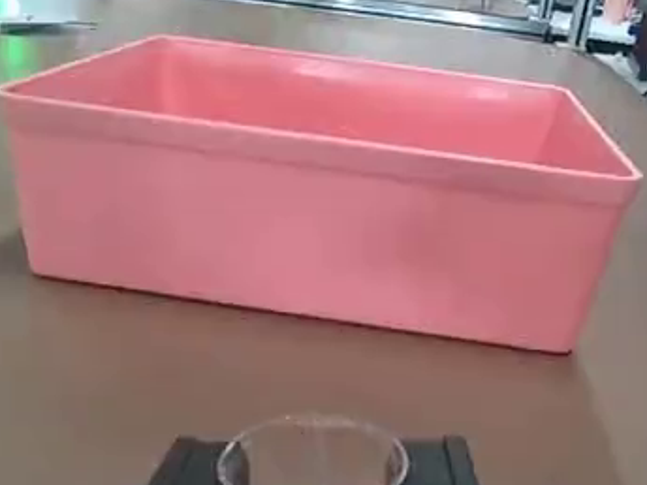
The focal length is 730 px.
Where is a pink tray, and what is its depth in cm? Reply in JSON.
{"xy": [192, 168], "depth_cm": 35.4}
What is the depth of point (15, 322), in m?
0.352
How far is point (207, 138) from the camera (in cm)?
34.6
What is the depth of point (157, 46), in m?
0.551
